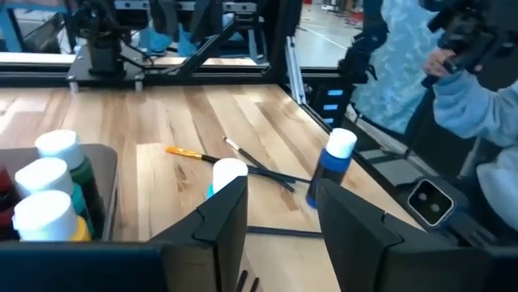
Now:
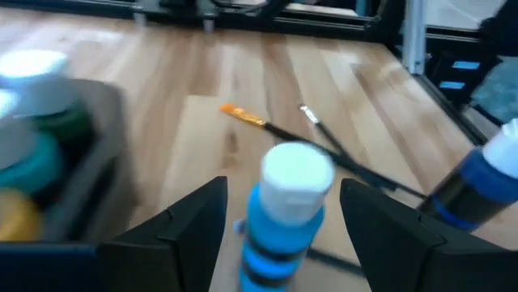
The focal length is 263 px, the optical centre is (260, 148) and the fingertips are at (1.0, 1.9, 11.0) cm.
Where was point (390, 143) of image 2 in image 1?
[291, 155]
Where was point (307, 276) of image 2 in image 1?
[249, 243]
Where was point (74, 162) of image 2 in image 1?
[91, 197]
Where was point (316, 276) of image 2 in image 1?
[254, 242]
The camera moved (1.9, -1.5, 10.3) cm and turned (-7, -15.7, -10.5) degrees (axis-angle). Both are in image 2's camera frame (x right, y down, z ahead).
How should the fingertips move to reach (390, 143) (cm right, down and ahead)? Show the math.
Same point in image 1: (291, 155)
Lens distortion: small, but the parallax is too slight for a reliable depth
Depth by eye ~ 26.7 cm
Right of the camera = (x - centre x) * depth / focal length = (390 - 260) * 26.7 / 263 = 13.2 cm
Down from the camera = (y - centre y) * depth / focal length = (143 - 148) * 26.7 / 263 = -0.5 cm
From the fingertips = (right, down, depth) - fingertips = (13.2, -0.5, 26.7) - (1.0, 1.9, 11.0) = (12.2, -2.4, 15.7) cm
Is that point where the fingertips would close? no
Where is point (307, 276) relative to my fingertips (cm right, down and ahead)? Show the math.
Same point in image 1: (249, 243)
Lens distortion: small
Without the rotation = (249, 243) rotated by (7, 15.7, 10.5) degrees = (307, 212)
Parallax in y = 212 - 276 = -64 px
Pixels from centre = 212 - 148 = 64 px
Depth = (focal length * move down - pixels from centre * move ahead) / parallax = (263 * (-1.5) - 64 * 10.3) / (-64) = (-394.5 - 659.2) / (-64) = -1053.7 / (-64) = 16.5 cm
Right of the camera = (x - centre x) * depth / focal length = (307 - 260) * 16.5 / 263 = 2.9 cm
Down from the camera = (y - centre y) * depth / focal length = (276 - 148) * 16.5 / 263 = 8.0 cm
From the fingertips = (right, down, depth) - fingertips = (2.9, 8.0, 16.5) - (1.0, 1.9, 11.0) = (1.9, 6.1, 5.5) cm
Is that point where the fingertips would close? no
